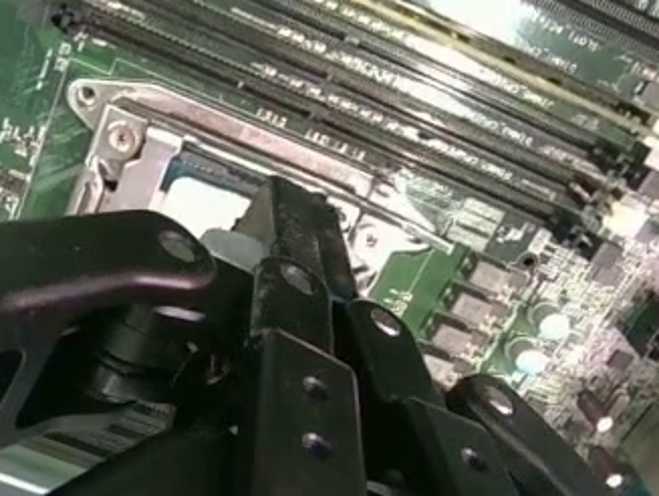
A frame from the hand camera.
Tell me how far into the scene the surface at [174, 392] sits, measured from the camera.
11.1 centimetres
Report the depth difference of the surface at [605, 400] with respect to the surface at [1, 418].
15.7 centimetres
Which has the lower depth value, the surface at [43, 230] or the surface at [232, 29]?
the surface at [43, 230]
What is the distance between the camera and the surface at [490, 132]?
20.9 centimetres
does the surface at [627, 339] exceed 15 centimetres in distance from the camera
yes
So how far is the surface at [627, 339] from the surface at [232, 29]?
14.2 centimetres
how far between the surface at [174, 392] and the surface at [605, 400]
17.3 centimetres
